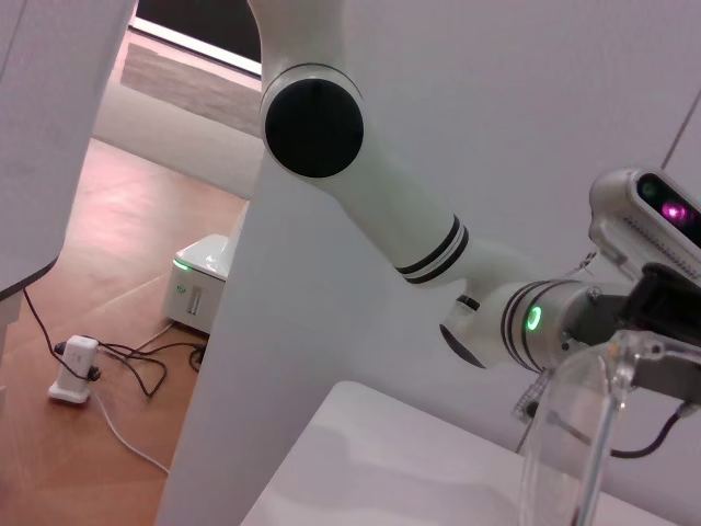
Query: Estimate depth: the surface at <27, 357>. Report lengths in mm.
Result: 1678 mm.
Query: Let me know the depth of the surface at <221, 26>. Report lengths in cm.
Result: 427.8 cm.
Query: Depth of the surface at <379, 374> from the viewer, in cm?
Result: 77.6 cm.
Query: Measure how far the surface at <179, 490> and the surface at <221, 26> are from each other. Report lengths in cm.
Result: 390.6 cm.
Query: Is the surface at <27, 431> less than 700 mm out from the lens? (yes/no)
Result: No.
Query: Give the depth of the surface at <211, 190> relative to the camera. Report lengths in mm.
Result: 3420 mm.
